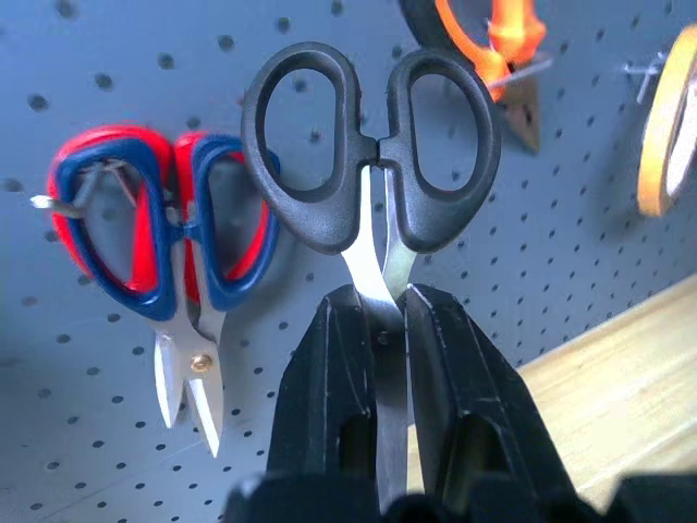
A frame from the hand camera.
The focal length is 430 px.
Question: The spot at pixel column 210, row 204 further away than the spot at pixel column 290, row 264? Answer yes or no.
Answer: no

Question: Checking: how far is the spot at pixel column 87, row 58 from my camera right now?
Answer: around 15.7 cm

Question: In terms of distance from the camera, does the spot at pixel column 101, row 15 exceed the spot at pixel column 365, row 369? Answer yes or no.
Answer: yes

Question: How much distance separates the camera from the spot at pixel column 683, row 298?
Answer: around 38.4 cm

Question: How much distance separates the camera from the spot at pixel column 136, row 105?
Answer: around 16.9 cm

Question: Not the pixel distance, the real one: how far is the spot at pixel column 290, row 264 from the spot at pixel column 683, row 298?
Answer: around 36.9 cm

